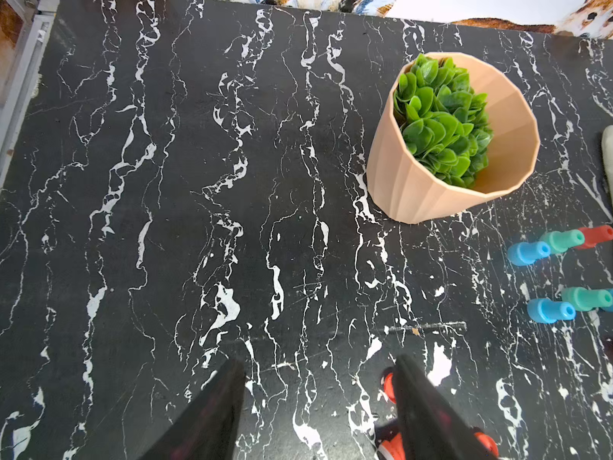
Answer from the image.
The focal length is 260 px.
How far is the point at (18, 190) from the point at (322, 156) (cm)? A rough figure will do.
33 cm
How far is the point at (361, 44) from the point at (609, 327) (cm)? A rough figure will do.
47 cm
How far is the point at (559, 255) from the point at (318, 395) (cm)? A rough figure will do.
34 cm
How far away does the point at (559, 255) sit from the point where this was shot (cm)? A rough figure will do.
31 cm
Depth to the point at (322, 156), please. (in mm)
323 mm
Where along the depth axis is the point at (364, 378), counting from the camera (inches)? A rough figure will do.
10 in
